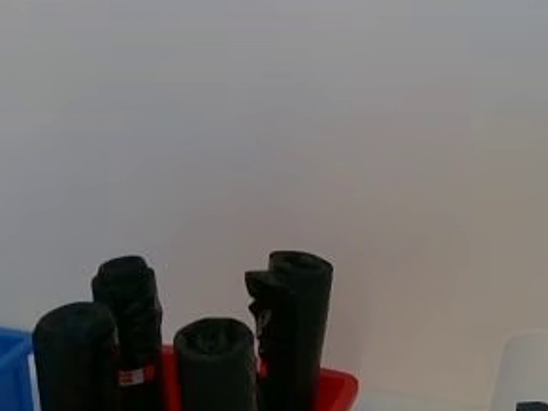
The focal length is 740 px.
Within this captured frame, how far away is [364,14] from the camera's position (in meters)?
0.545

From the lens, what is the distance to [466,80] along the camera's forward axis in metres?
0.532

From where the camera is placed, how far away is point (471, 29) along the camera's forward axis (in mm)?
518

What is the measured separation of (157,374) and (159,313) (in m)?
0.043

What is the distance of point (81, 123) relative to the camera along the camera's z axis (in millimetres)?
670

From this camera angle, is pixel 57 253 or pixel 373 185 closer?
pixel 373 185

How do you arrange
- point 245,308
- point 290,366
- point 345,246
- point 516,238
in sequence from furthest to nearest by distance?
point 245,308 → point 345,246 → point 516,238 → point 290,366

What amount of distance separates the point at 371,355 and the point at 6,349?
0.974ft

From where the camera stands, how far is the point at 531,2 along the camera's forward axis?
0.497m

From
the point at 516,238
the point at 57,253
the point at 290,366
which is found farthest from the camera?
the point at 57,253

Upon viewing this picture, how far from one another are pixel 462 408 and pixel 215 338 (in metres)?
0.300

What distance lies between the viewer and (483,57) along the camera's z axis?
1.711 feet

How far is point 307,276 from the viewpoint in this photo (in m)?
0.468

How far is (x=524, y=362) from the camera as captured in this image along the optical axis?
486mm

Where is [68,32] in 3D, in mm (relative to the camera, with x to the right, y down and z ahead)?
(-172, -146, 646)

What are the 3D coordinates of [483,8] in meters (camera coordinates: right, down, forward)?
(0.148, -0.139, 0.511)

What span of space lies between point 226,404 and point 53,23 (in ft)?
1.320

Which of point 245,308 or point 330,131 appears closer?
point 330,131

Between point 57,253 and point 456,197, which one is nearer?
point 456,197

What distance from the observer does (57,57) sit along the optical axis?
25.89 inches

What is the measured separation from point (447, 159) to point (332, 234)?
117 mm

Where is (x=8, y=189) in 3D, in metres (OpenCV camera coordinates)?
(-0.249, -0.015, 0.726)

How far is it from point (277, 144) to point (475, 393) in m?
0.266
